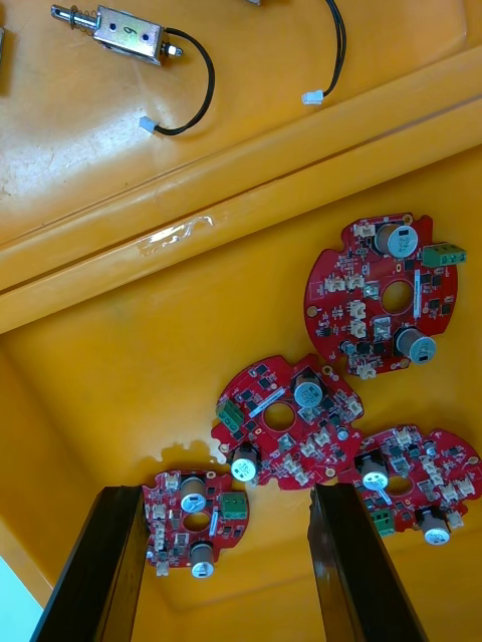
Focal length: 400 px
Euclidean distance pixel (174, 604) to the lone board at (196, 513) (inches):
4.1
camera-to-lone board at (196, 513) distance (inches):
10.8
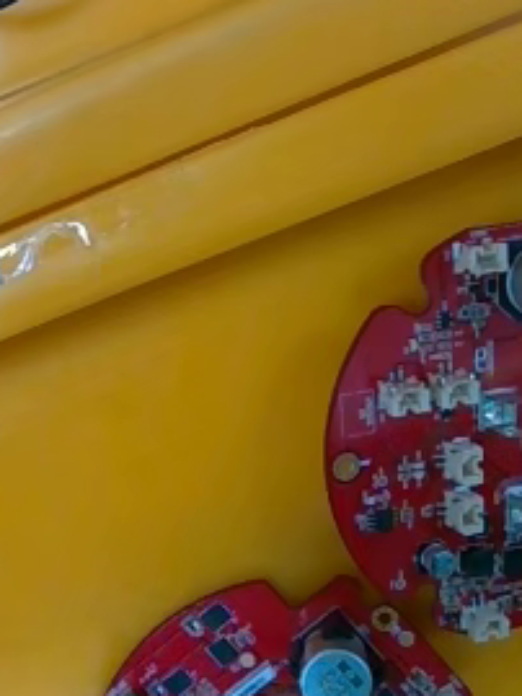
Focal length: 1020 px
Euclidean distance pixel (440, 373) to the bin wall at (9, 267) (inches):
4.0
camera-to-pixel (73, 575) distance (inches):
9.1
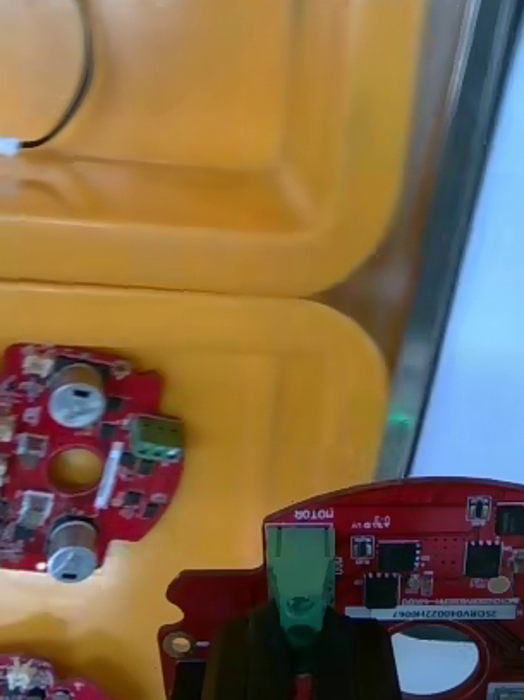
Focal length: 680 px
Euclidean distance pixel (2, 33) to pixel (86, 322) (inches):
3.8
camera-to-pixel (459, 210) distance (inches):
7.6
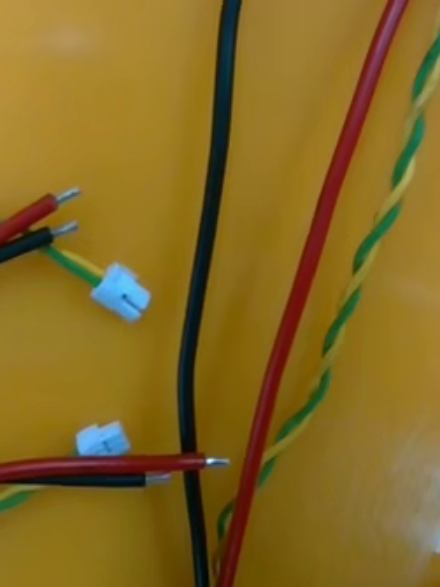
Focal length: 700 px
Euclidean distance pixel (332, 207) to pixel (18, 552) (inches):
2.3
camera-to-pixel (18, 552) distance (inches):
3.4
